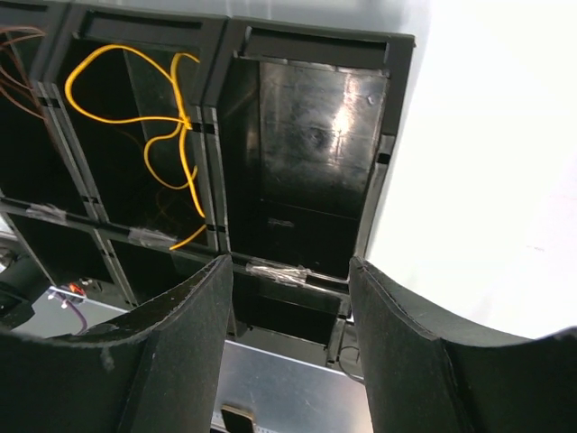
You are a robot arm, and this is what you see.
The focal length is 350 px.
Pixel (x=264, y=56) is how far from the camera? From the lens, pixel (x=264, y=56) is about 8.9 inches away.
Which is nearer to the camera, would you say: the pale tape strips at (x=279, y=270) or the black tray at (x=315, y=41)? Measured from the camera, the closer of the pale tape strips at (x=279, y=270) and the black tray at (x=315, y=41) is the black tray.
What's the distance from my viewpoint to pixel (x=405, y=384)? From the viewpoint of this photo, pixel (x=405, y=384) is 2.8 inches away.
Pixel (x=169, y=399) is how far from the camera? The distance between the lens and pixel (x=169, y=399) is 2.8 inches.
Pick the nearer of pixel (x=400, y=29) and pixel (x=427, y=412). Of pixel (x=400, y=29) and pixel (x=427, y=412), the camera is closer to pixel (x=427, y=412).
How far does the camera sit from pixel (x=65, y=262)? The camera is separated from pixel (x=65, y=262) by 17.6 inches.
I need to know if pixel (x=462, y=279) is closer than 10 inches to the camera. no
